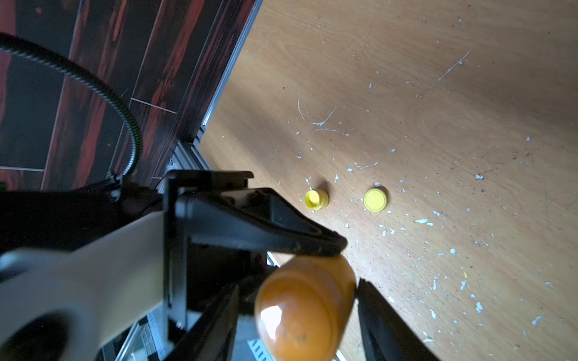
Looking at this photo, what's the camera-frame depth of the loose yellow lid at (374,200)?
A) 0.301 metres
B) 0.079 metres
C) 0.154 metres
A)
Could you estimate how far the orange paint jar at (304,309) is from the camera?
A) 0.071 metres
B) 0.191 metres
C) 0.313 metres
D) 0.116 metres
A)
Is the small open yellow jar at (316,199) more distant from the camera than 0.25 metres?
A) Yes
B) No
A)
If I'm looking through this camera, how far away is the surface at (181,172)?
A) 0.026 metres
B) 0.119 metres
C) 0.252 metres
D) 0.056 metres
B)
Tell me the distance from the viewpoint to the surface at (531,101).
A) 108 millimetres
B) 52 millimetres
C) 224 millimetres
C)
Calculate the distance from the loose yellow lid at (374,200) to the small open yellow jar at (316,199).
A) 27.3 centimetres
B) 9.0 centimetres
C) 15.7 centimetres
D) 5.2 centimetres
B)
